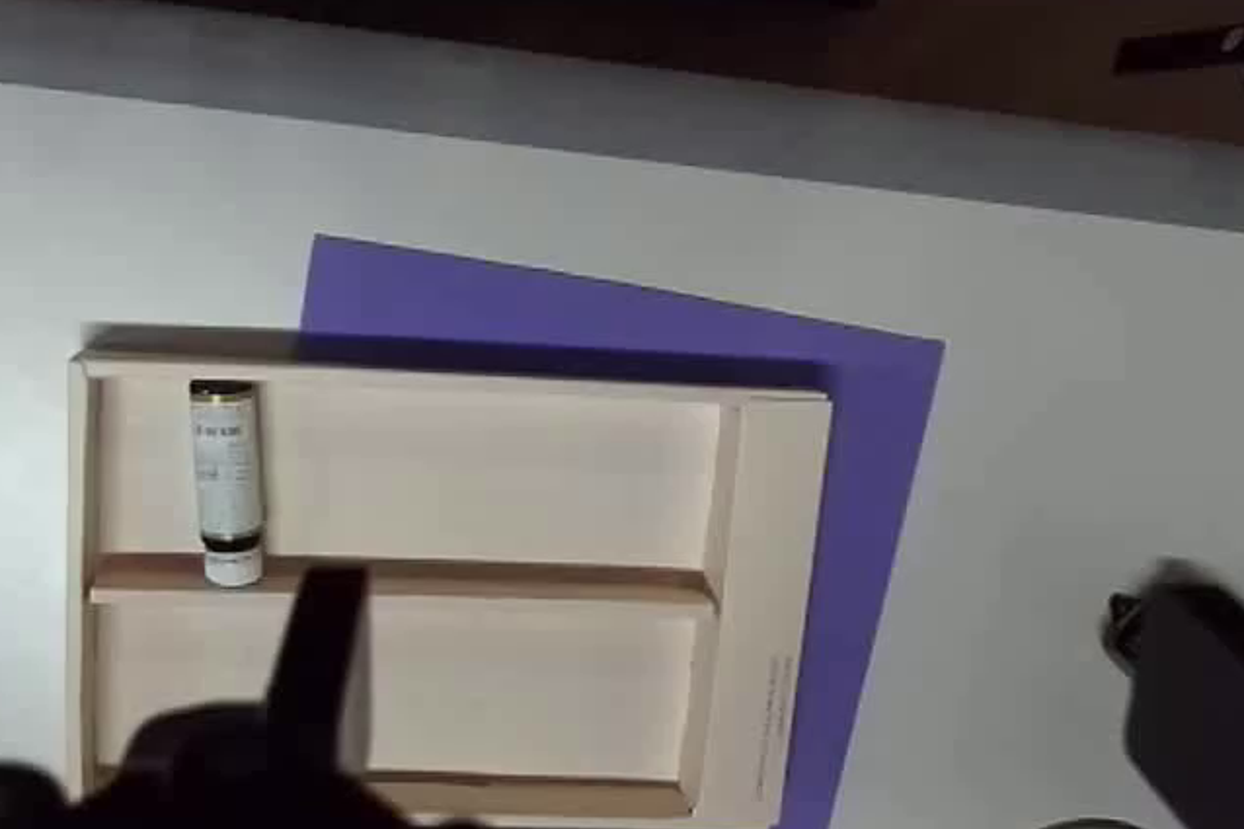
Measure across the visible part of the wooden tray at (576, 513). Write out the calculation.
Physical size ≈ 28.9 cm
Opposite edges: (76, 573), (802, 615)
Apparent size = √((802 - 76)² + (615 - 573)²) = 727 px
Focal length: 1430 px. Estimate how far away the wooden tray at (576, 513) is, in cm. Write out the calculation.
Distance = focal length × physical size / apparent size = 1430 × 28.9 / 727 = 56.8 cm
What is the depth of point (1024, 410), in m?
0.595
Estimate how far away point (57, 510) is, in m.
0.559
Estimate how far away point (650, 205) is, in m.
0.557
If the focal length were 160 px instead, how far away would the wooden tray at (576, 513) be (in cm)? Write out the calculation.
Distance = focal length × physical size / apparent size = 160 × 28.9 / 727 = 6.4 cm
